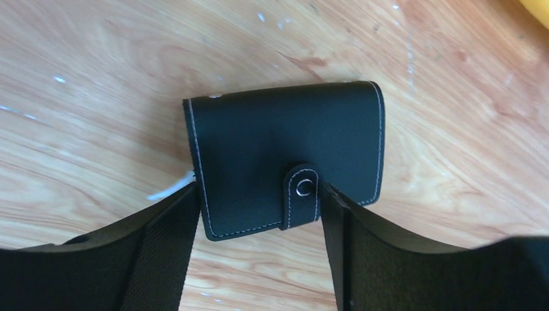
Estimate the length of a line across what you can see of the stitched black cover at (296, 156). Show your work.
True span ≈ 10.4 cm
Endpoints: (194, 170), (383, 145)
Span in pixels = √((383 − 194)² + (170 − 145)²) = 191 px
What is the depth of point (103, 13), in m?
0.12
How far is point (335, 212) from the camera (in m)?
0.11
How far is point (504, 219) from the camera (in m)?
0.25
